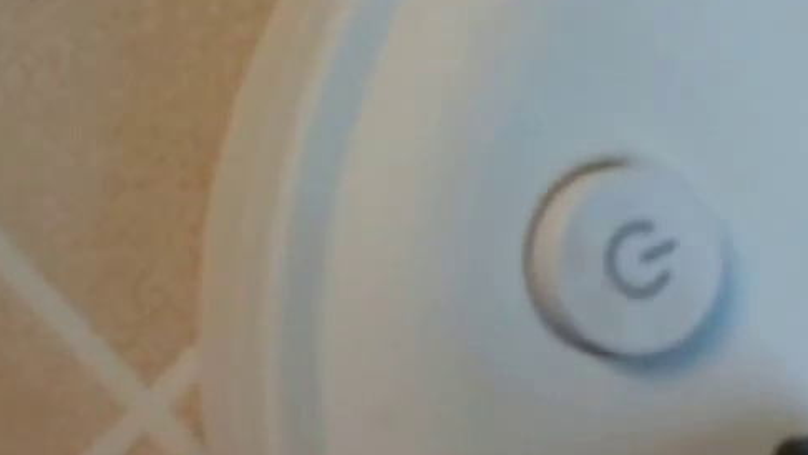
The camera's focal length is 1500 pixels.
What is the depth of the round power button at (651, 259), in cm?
11.9
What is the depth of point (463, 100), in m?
0.118
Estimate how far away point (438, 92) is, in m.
0.118
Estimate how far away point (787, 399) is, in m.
0.123
